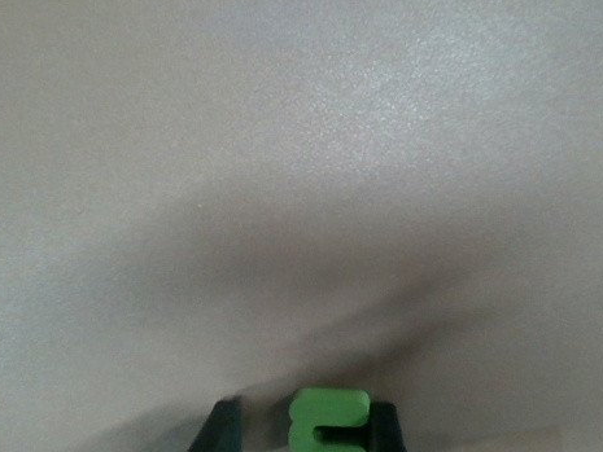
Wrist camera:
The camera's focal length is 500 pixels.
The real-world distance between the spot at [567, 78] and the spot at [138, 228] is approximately 5 inches.
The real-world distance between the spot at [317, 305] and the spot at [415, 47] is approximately 3 inches.
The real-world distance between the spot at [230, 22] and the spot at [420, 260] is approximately 3 inches.
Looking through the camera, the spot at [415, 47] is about 6 inches away.
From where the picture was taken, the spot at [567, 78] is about 5 inches away.
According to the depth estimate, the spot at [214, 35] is 6 inches from the camera.
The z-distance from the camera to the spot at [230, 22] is 6 inches.
